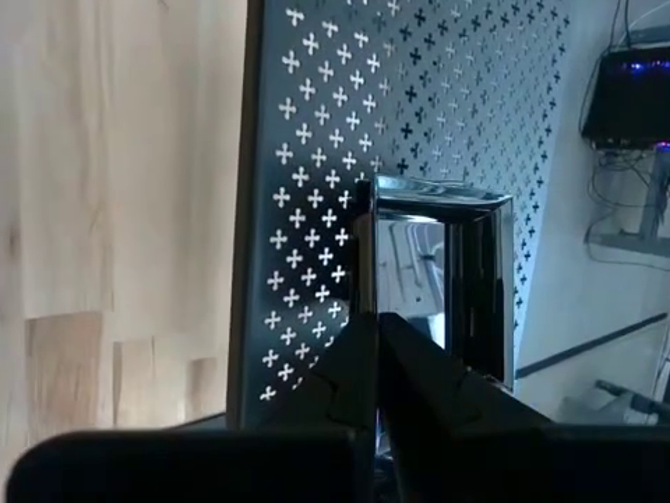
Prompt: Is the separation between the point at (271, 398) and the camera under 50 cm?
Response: yes

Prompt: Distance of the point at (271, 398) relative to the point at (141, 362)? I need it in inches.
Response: 5.6 in

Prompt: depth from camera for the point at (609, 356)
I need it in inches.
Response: 128.0 in

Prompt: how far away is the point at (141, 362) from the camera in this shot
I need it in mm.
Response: 290 mm

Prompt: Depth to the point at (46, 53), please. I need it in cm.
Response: 22.6 cm

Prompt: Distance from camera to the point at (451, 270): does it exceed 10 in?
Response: no

